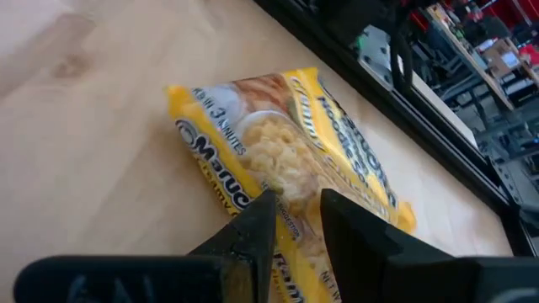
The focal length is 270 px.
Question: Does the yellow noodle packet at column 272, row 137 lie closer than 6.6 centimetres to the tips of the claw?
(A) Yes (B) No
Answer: (A) Yes

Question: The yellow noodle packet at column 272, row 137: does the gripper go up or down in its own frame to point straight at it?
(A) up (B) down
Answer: (A) up

